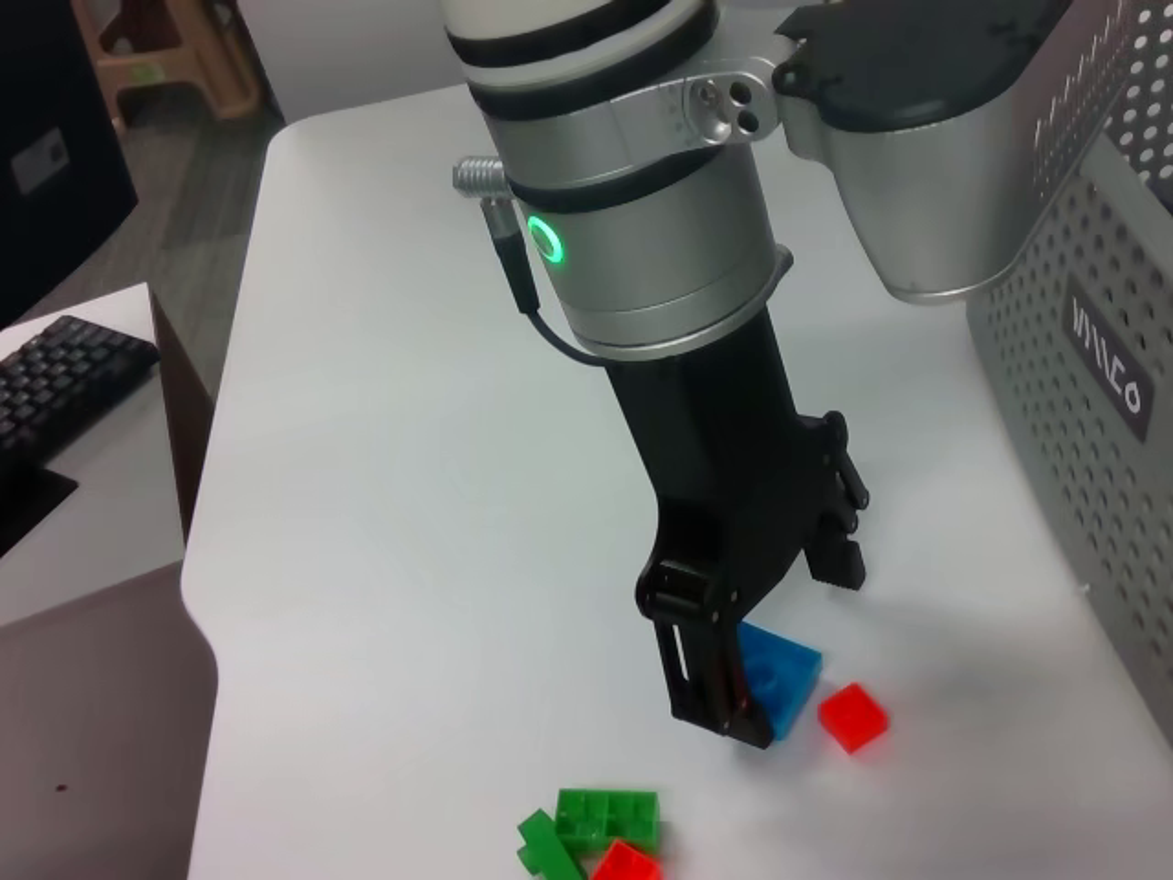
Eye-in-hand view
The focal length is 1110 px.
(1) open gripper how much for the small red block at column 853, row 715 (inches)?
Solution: 0.7 inches.
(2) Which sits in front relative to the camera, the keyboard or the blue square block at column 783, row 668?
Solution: The blue square block.
